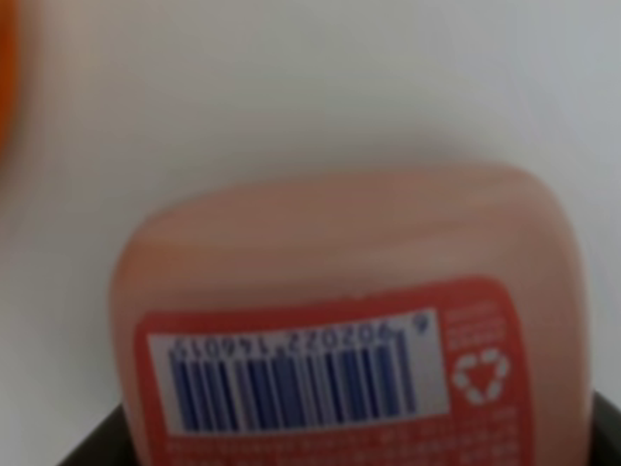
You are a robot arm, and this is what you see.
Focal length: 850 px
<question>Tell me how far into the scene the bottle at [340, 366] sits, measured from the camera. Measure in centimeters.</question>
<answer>The depth of the bottle at [340, 366] is 8.6 cm.</answer>
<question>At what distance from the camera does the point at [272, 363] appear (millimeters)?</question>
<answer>The distance from the camera to the point at [272, 363] is 85 mm.</answer>
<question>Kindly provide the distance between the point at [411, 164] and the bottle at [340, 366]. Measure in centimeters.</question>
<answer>From the point at [411, 164] to the bottle at [340, 366] it is 4.3 cm.</answer>
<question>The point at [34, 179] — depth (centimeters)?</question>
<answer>Seen from the camera, the point at [34, 179] lies at a depth of 12.4 cm.</answer>
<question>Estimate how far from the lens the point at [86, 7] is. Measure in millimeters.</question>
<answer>From the viewpoint of this photo, the point at [86, 7] is 116 mm away.</answer>
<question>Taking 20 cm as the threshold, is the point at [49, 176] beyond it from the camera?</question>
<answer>No.</answer>
